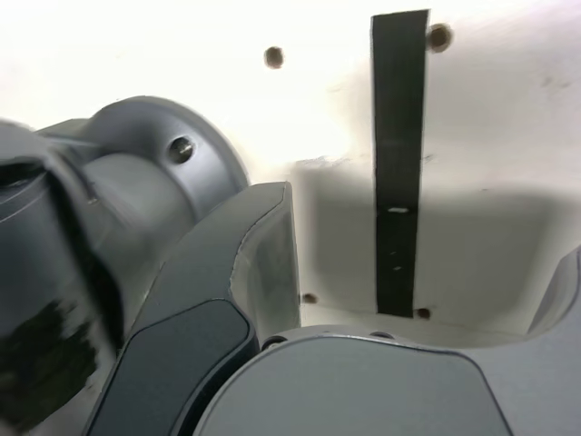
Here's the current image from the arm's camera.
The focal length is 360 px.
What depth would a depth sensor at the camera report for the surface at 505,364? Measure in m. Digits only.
0.056

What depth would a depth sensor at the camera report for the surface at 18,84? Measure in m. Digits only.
0.202

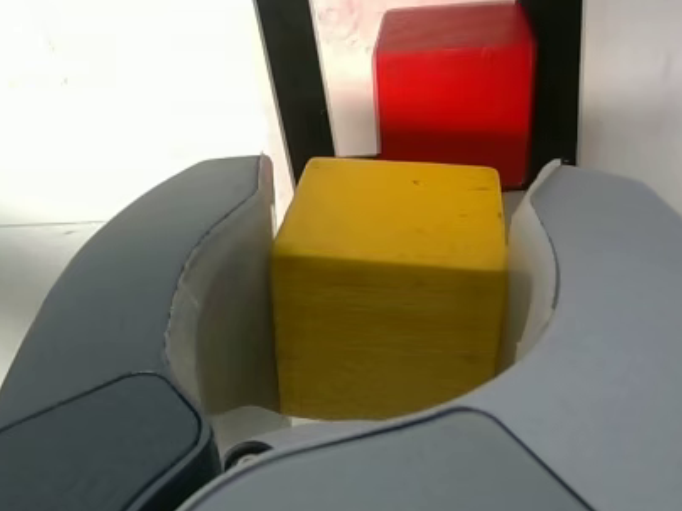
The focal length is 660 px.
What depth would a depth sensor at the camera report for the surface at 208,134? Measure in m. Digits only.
0.237

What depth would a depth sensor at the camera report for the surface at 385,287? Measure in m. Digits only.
0.115

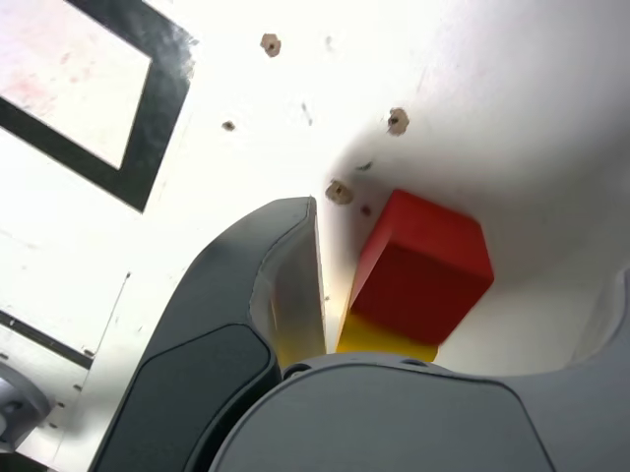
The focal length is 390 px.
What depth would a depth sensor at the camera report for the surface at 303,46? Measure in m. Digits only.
0.141

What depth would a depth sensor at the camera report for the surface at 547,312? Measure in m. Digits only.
0.180

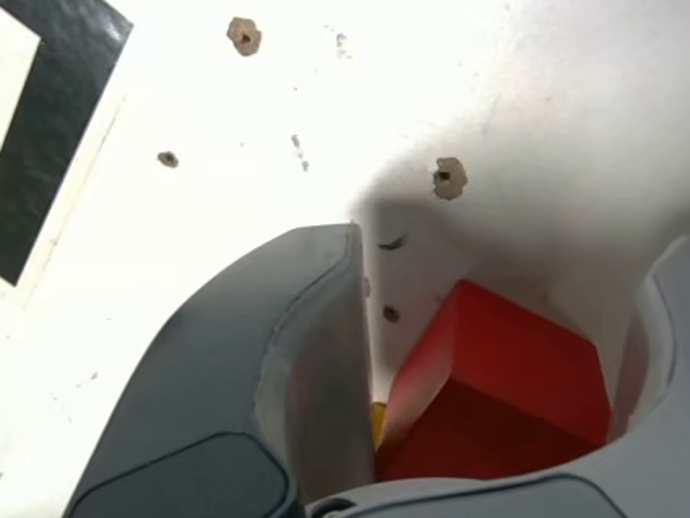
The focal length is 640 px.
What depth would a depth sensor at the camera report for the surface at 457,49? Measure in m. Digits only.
0.134

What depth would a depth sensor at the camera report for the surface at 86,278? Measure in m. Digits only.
0.190

